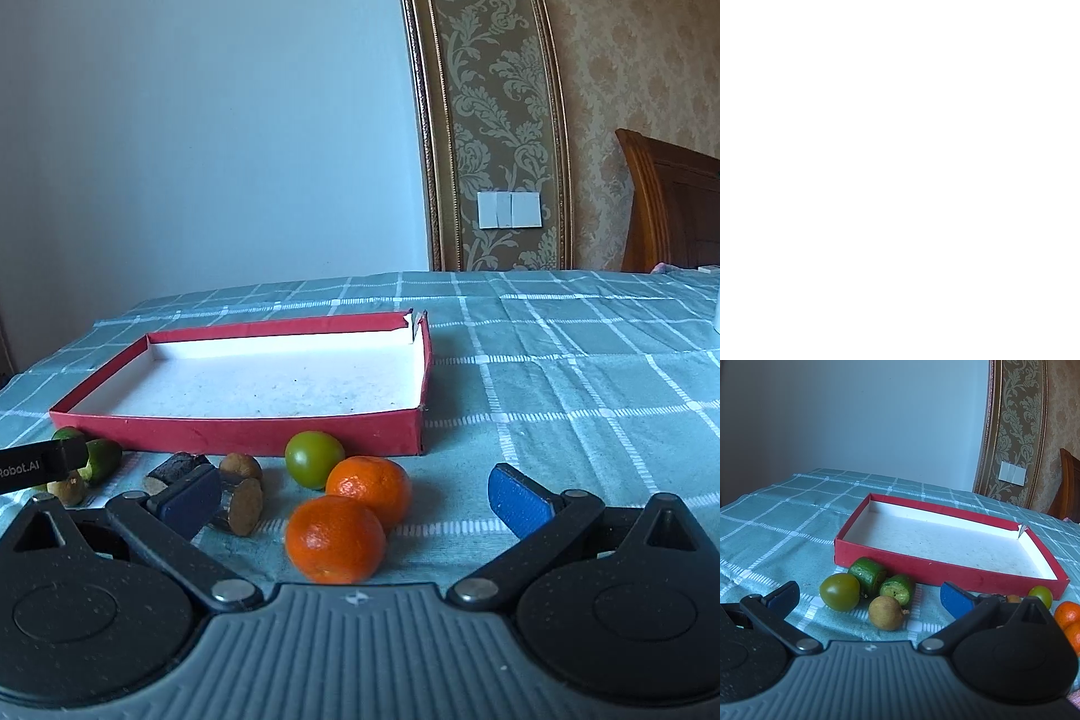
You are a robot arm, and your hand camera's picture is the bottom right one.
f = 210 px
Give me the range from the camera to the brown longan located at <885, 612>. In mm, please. 152 mm
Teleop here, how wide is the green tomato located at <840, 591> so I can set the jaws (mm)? 34 mm
